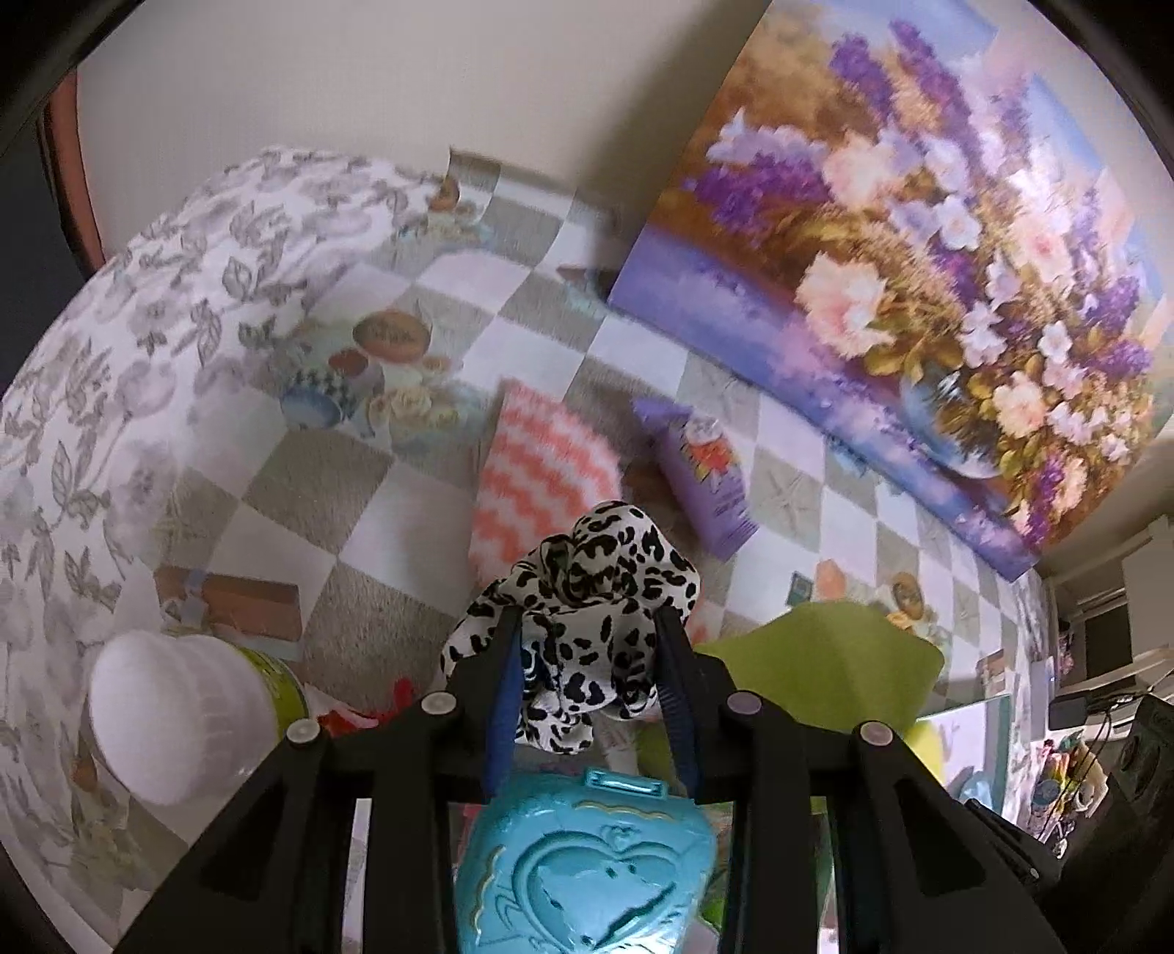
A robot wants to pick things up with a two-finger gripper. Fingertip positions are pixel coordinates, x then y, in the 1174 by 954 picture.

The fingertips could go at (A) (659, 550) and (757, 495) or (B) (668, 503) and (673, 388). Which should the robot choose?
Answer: A

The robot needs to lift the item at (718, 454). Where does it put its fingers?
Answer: [[637, 502], [743, 465]]

